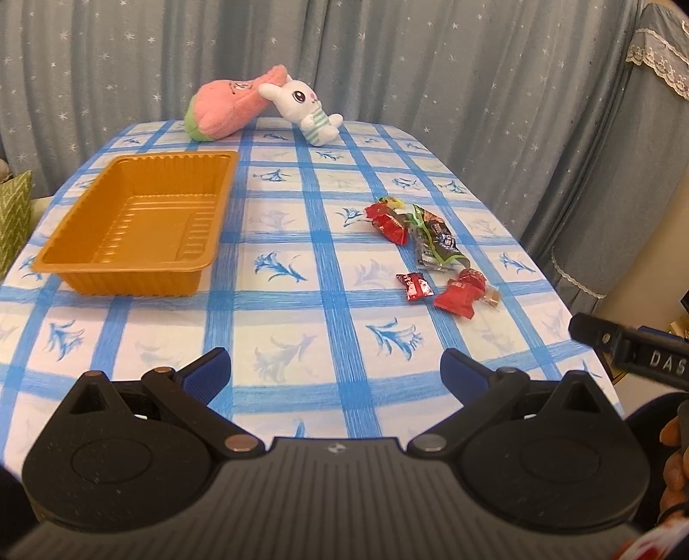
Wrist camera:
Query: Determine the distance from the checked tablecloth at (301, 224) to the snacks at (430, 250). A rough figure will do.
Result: 18 cm
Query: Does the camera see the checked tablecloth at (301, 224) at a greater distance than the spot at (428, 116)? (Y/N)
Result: N
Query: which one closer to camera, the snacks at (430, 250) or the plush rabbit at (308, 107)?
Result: the snacks
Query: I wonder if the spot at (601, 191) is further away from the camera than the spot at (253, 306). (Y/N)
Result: Y
